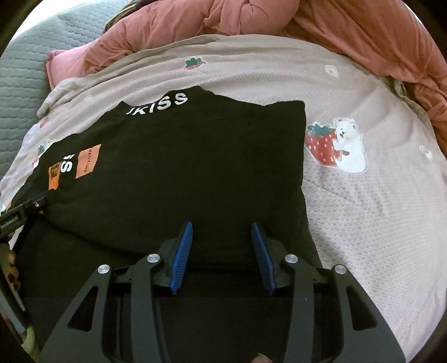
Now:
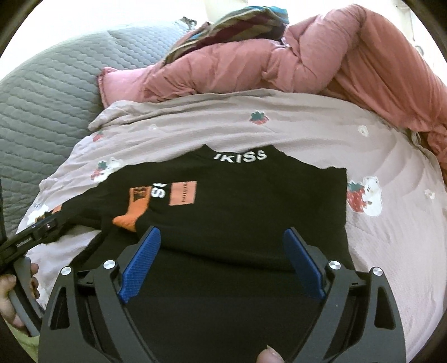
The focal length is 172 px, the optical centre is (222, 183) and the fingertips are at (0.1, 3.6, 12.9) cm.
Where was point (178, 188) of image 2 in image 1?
[84, 157]
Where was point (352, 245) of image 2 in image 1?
[318, 220]
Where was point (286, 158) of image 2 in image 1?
[214, 98]
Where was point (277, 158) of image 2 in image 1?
[202, 100]
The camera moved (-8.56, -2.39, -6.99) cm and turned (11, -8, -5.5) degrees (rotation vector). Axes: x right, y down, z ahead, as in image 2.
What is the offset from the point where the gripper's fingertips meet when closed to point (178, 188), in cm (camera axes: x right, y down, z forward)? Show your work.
Same point in image 1: (84, 157)
Lens distortion: too large to triangulate
Estimated depth ≈ 27.5 cm
Right of the camera = (x - centre x) · depth / focal length = (178 - 222) · 27.5 / 172 = -7.0 cm
Down from the camera = (y - centre y) · depth / focal length = (188 - 183) · 27.5 / 172 = 0.8 cm
Offset = (right, down, depth) - fingertips = (-7.0, 0.8, 27.5) - (0.1, 3.6, 12.9) = (-7.1, -2.8, 14.6) cm
Between the fingers? no
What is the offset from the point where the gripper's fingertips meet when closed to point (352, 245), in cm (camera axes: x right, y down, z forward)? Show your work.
Same point in image 1: (318, 220)
Lens distortion: too large to triangulate
Estimated depth ≈ 16.9 cm
Right of the camera ≈ 17.5 cm
Down from the camera ≈ 8.3 cm
Offset = (right, down, depth) - fingertips = (17.5, 8.3, 16.9) - (0.1, 3.6, 12.9) = (17.4, 4.7, 4.0) cm
Between the fingers? no
